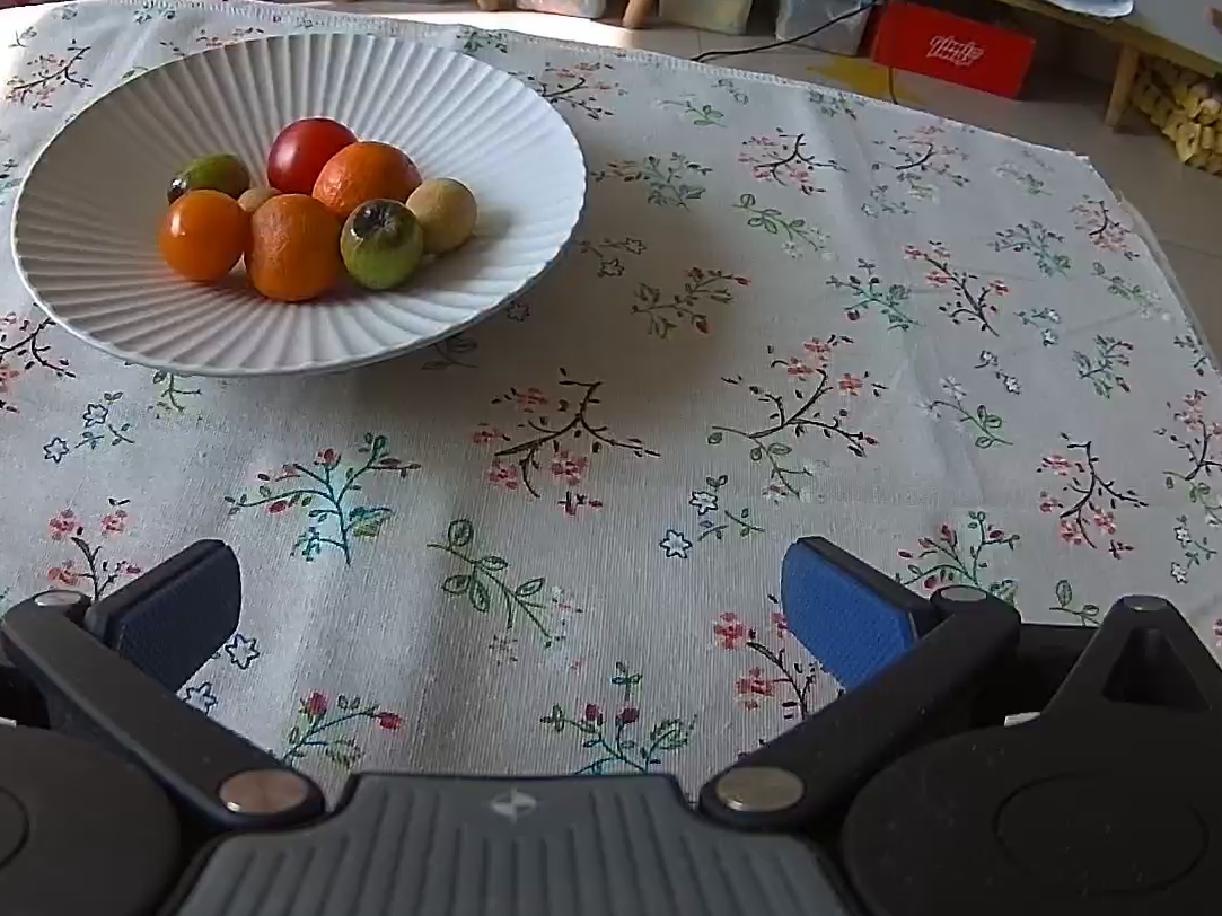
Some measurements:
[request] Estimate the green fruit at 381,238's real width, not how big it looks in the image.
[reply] It's about 2.6 cm across.
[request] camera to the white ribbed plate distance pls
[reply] Looks like 29.2 cm.
